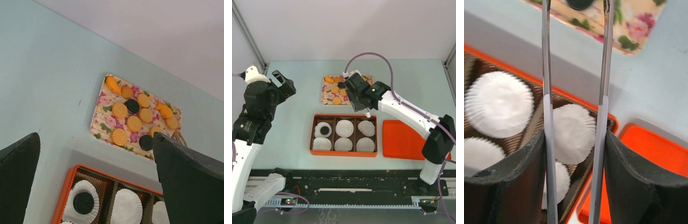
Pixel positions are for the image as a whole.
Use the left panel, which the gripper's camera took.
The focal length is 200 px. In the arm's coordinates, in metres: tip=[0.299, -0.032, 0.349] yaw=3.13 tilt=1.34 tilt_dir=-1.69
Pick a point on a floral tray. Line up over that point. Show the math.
Floral tray: pixel (99, 125)
Spot straight below the gripper: (34, 181)
Offset right in the image ≈ 0.154 m
Offset up in the image ≈ 0.150 m
Image right, in the arm's axes = (cos(yaw), sin(yaw)) = (cos(3.13), sin(3.13)) = (-1.000, 0.012)
Image up, in the arm's axes = (-sin(yaw), cos(yaw)) = (-0.012, -1.000)
Move = offset right × image right + offset up × image up = 0.154 × (-1.000, 0.012) + 0.150 × (-0.012, -1.000) = (-0.156, -0.148) m
New position = tip + move = (0.299, -0.032) + (-0.156, -0.148) = (0.143, -0.180) m
Distance to move = √((-0.156)² + (-0.148)²) = 0.215 m
Already lined up (within 0.02 m)? 0.215 ≥ 0.02, so no
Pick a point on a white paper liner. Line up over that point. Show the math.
White paper liner: pixel (84, 187)
Spot straight below the gripper: (34, 181)
Offset right in the image ≈ 0.114 m
Offset up in the image ≈ -0.008 m
Image right, in the arm's axes = (cos(yaw), sin(yaw)) = (cos(3.13), sin(3.13)) = (-1.000, 0.012)
Image up, in the arm's axes = (-sin(yaw), cos(yaw)) = (-0.012, -1.000)
Move = offset right × image right + offset up × image up = 0.114 × (-1.000, 0.012) + (-0.008) × (-0.012, -1.000) = (-0.114, 0.009) m
New position = tip + move = (0.299, -0.032) + (-0.114, 0.009) = (0.185, -0.023) m
Distance to move = √((-0.114)² + 0.009²) = 0.114 m
Already lined up (within 0.02 m)? 0.114 ≥ 0.02, so no
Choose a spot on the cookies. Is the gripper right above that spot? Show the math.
Cookies: pixel (134, 124)
Spot straight below the gripper: (34, 181)
Offset right in the image ≈ 0.258 m
Offset up in the image ≈ 0.168 m
Image right, in the arm's axes = (cos(yaw), sin(yaw)) = (cos(3.13), sin(3.13)) = (-1.000, 0.012)
Image up, in the arm's axes = (-sin(yaw), cos(yaw)) = (-0.012, -1.000)
Move = offset right × image right + offset up × image up = 0.258 × (-1.000, 0.012) + 0.168 × (-0.012, -1.000) = (-0.260, -0.165) m
New position = tip + move = (0.299, -0.032) + (-0.260, -0.165) = (0.039, -0.197) m
Distance to move = √((-0.260)² + (-0.165)²) = 0.308 m
Lined up (within 0.02 m)? 0.308 ≥ 0.02, so no
